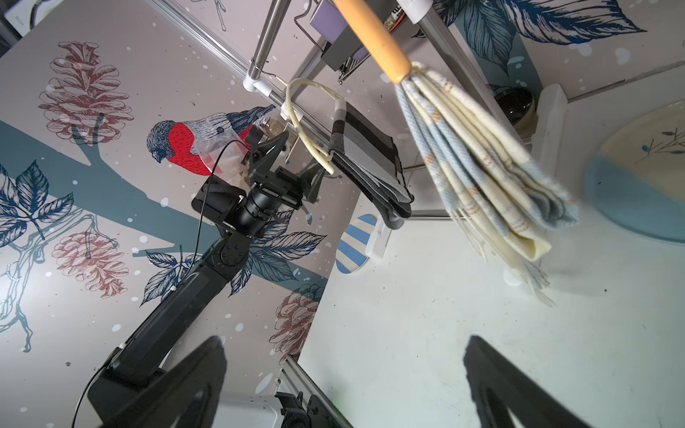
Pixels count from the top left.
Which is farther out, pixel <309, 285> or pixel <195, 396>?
It's pixel <309, 285>.
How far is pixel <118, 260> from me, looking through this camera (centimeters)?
Maybe 61.6 centimetres.
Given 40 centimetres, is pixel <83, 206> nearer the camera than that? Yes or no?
no
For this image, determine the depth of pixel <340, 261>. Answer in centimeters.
The camera is 83.8 centimetres from pixel <340, 261>.
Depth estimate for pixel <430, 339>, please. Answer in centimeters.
47.1 centimetres or so.
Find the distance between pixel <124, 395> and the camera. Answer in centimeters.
Around 33.0 centimetres.
